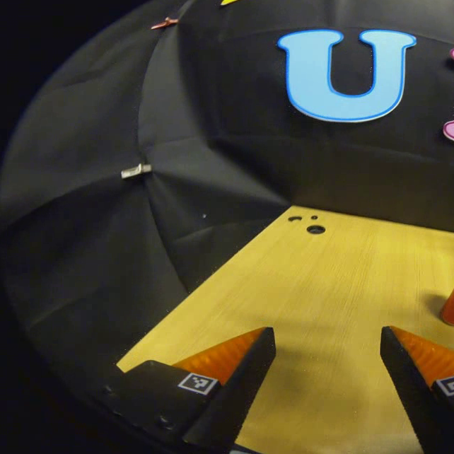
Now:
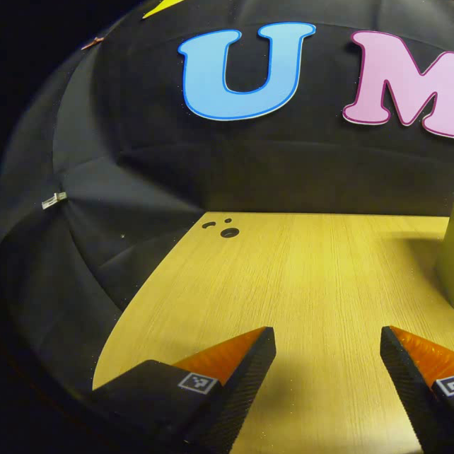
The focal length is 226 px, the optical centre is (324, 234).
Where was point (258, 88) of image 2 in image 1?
[364, 93]
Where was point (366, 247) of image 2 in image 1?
[447, 263]
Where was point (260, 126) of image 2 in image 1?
[361, 131]
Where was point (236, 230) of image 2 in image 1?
[322, 228]
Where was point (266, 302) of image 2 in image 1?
[348, 302]
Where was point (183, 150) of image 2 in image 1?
[280, 144]
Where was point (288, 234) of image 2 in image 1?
[374, 239]
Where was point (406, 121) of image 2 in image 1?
out of view
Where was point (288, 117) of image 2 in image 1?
[390, 126]
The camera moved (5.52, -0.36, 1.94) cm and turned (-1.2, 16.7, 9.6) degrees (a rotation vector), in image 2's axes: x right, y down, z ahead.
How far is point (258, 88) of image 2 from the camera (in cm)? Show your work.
In image 1: (364, 93)
Lens distortion: too large to triangulate
Depth by eye ≈ 41.4 cm
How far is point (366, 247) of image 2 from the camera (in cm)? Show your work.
In image 1: (447, 263)
Lens distortion: too large to triangulate
Depth by eye ≈ 57.2 cm
